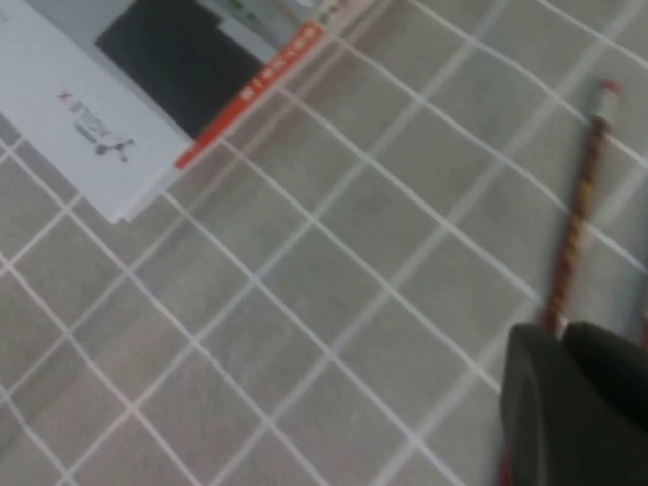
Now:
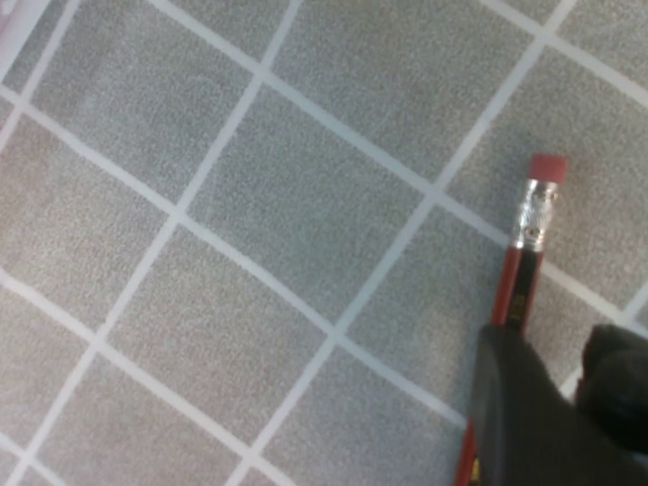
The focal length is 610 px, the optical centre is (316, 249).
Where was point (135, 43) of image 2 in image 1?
[419, 27]
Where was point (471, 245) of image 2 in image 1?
[579, 128]
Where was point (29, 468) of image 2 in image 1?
[312, 225]
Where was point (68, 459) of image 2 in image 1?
[337, 221]
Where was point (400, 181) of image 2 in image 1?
[545, 98]
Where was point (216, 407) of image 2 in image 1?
[431, 198]
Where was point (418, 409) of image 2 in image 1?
[546, 205]
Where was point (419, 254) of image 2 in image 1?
[552, 131]
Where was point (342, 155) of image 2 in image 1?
[517, 84]
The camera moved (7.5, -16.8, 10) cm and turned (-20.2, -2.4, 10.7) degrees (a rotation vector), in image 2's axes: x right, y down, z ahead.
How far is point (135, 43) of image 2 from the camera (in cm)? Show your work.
Match in image 1: (419, 27)
Lens distortion: small
Corrected for the turn = (419, 27) rotated by (20.2, 2.4, -10.7) degrees = (396, -292)
Disparity in y = -292 - 43 = -335 px
Pixels from centre = -292 - 249 = -541 px
Depth = (focal length · move down - pixels from centre · move ahead) / disparity = (610 · (-16.8) - (-541) · 10) / (-335) = (-10248 - (-5410)) / (-335) = -4838 / (-335) = 14.4 cm
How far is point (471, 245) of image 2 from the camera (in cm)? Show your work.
Match in image 1: (579, 128)
Lens distortion: small
Corrected for the turn = (579, 128) rotated by (20.2, 2.4, -10.7) degrees = (603, -191)
Disparity in y = -191 - 245 = -436 px
Pixels from centre = -191 - 249 = -440 px
Depth = (focal length · move down - pixels from centre · move ahead) / disparity = (610 · (-16.8) - (-440) · 10) / (-436) = (-10248 - (-4400)) / (-436) = -5848 / (-436) = 13.4 cm
